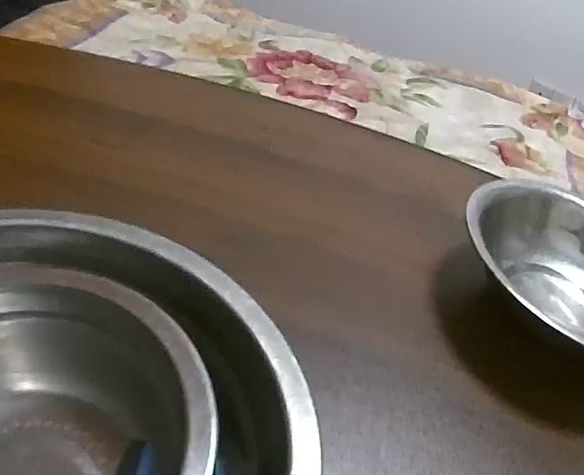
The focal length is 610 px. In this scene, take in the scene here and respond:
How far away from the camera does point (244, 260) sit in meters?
0.287

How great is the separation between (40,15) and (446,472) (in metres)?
1.220

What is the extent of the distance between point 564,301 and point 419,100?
95.5 centimetres

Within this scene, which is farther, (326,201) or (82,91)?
(82,91)

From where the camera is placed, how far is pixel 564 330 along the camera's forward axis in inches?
9.30

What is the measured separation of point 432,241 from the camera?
332mm

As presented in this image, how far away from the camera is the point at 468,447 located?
22.6cm

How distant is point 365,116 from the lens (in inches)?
42.73

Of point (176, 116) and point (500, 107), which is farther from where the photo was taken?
point (500, 107)

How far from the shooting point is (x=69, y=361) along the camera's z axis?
0.167 meters

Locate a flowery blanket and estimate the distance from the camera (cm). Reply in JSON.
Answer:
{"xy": [316, 74], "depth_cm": 120.7}

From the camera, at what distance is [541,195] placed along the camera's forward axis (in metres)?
0.320

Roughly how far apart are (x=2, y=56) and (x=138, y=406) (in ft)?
1.285

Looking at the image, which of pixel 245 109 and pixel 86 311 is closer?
pixel 86 311

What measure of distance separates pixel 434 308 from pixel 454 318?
1.1 centimetres

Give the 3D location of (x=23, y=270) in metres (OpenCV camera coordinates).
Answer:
(-0.078, 0.009, 0.166)

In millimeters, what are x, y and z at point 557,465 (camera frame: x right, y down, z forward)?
(115, 90, 227)

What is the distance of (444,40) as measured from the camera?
2.027 meters
